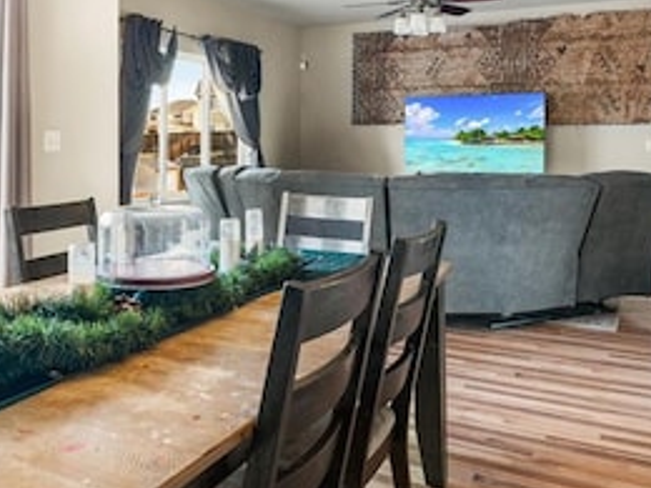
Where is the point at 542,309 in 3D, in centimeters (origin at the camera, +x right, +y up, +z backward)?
(130, -37, -455)

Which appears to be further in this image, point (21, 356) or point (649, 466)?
point (649, 466)

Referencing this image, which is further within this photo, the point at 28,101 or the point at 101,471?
the point at 28,101

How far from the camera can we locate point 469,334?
444cm

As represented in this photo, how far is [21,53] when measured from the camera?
9.67ft

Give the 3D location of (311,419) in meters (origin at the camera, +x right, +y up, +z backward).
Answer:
(-0.03, -0.28, -1.20)

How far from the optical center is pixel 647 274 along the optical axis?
4884mm

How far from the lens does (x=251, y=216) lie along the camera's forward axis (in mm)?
2371

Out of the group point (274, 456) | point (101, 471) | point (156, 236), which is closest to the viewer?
point (101, 471)

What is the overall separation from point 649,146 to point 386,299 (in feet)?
21.1

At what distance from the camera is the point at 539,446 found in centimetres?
287

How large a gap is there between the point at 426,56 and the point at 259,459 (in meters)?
7.19

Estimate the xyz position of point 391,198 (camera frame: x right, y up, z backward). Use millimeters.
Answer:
(389, 299, -4361)

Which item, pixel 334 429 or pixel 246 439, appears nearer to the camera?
pixel 246 439

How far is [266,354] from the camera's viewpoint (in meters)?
1.46

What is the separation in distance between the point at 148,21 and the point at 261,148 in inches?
89.3

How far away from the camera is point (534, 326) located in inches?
182

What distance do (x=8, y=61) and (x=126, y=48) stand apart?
102 inches

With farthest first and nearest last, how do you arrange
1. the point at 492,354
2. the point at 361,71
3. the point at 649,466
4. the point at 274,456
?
the point at 361,71 > the point at 492,354 > the point at 649,466 > the point at 274,456

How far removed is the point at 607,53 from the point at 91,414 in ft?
23.1

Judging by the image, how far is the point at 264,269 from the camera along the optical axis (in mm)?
1991

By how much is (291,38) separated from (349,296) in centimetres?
736

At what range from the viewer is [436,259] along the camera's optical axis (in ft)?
5.76
